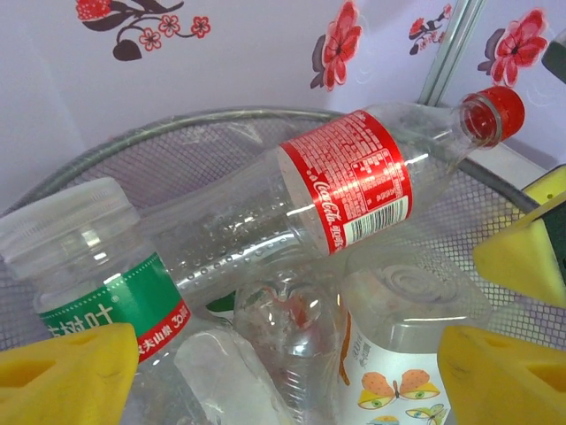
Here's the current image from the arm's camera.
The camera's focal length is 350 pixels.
Q: In the actual world, the red label at (340, 173) is how far from the white barcode panel at (376, 223)?
A: The estimated distance from the white barcode panel at (376, 223) to the red label at (340, 173) is 3.2 cm.
Q: Say whether the red label at (340, 173) is located less than 10 cm from the camera that shot this. Answer yes or no.
A: No.
Q: Which is nearer to the camera, would you say: the white barcode panel at (376, 223) or the spot at (365, 375)?
A: Of the white barcode panel at (376, 223) and the spot at (365, 375), the shallower in depth is the white barcode panel at (376, 223).
Q: farther from camera: the spot at (3, 199) than the spot at (367, 365)? Answer yes or no.
A: Yes.
Q: For the log: distance between the spot at (261, 139) and the spot at (297, 204)?
A: Straight-line distance, the spot at (261, 139) to the spot at (297, 204): 8.2 cm.
Q: does the spot at (108, 388) exceed 6 cm in distance from the camera
Answer yes or no.
A: Yes.
Q: Which is nearest the camera out of the spot at (297, 204) and the spot at (497, 41)?
A: Depth-wise, of the spot at (297, 204) and the spot at (497, 41), the nearer is the spot at (297, 204).
Q: How far from the camera would you say the spot at (261, 139) is?
A: Along the camera's viewing axis, the spot at (261, 139) is 22.0 cm out.
